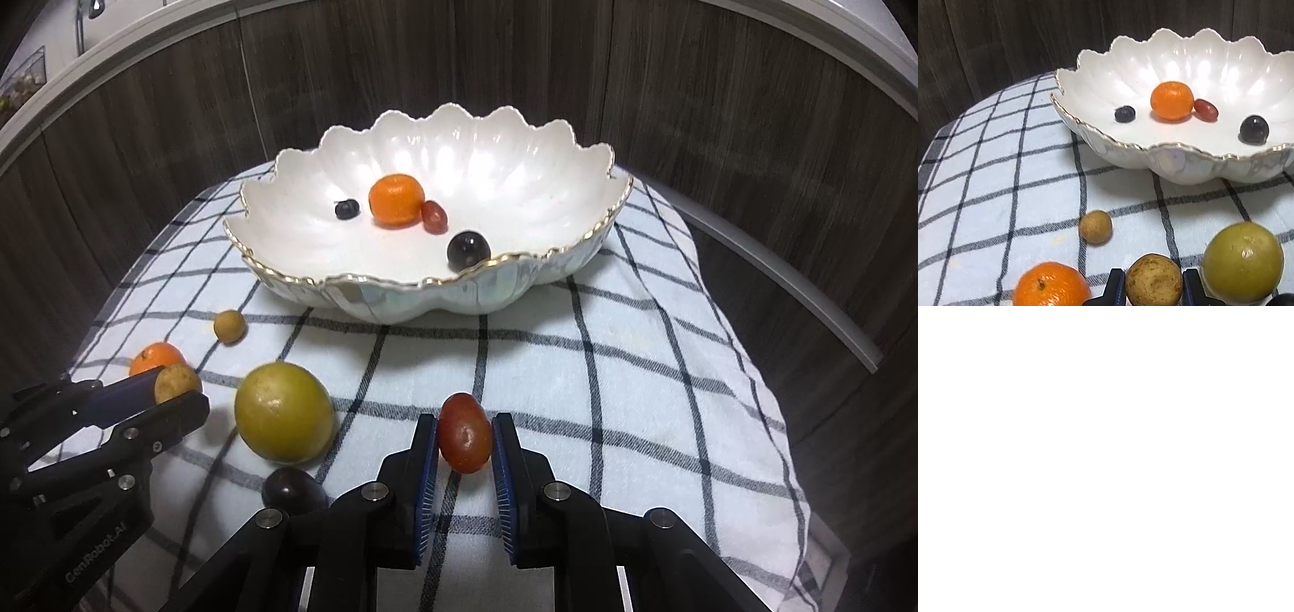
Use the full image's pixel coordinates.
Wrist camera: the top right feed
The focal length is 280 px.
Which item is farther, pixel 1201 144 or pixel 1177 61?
pixel 1177 61

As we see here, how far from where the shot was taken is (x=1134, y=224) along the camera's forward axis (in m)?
0.193

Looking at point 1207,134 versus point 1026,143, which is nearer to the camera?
point 1207,134

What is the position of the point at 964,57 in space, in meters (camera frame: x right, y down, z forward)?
(-0.303, -0.212, 0.504)

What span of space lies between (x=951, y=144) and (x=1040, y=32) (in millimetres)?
409

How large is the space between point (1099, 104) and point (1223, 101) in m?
0.149

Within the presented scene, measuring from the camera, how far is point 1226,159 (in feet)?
0.493

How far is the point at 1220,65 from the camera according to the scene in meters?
0.338

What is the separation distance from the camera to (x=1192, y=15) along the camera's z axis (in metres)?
0.595

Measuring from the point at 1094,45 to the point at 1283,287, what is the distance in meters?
0.792

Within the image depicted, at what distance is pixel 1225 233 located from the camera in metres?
0.130

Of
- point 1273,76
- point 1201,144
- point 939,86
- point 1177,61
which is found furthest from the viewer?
point 939,86

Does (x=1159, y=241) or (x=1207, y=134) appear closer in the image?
(x=1159, y=241)

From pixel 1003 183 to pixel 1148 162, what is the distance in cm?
15.3

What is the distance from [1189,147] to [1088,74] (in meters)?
0.203

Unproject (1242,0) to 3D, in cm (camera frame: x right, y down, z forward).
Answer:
(27.8, -36.0, 49.0)

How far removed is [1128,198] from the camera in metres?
0.215

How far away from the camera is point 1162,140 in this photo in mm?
258

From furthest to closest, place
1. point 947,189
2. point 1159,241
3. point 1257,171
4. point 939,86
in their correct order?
point 939,86 > point 947,189 > point 1159,241 > point 1257,171

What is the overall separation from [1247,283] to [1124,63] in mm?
301

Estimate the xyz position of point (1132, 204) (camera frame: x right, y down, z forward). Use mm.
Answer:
(21, 40, 210)

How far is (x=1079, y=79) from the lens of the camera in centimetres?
29.7

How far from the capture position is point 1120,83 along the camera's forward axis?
1.107 ft
